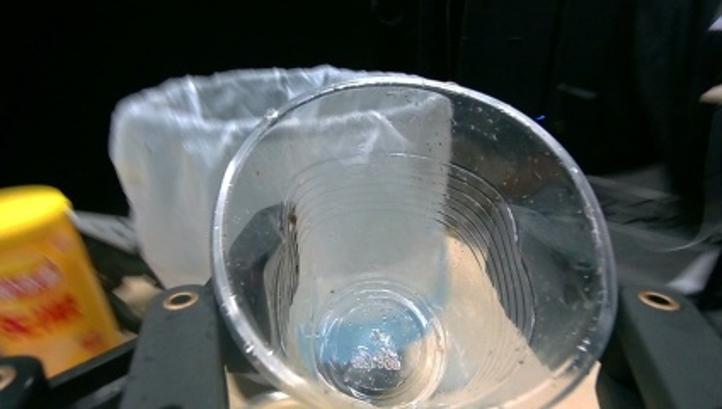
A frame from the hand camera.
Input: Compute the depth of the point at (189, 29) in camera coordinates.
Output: Its depth is about 103.7 centimetres.
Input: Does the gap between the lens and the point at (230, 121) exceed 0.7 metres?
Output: no
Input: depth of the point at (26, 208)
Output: Looks like 25.2 centimetres.
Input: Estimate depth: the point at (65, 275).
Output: Estimated at 26.6 centimetres.
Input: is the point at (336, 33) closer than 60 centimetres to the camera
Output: no
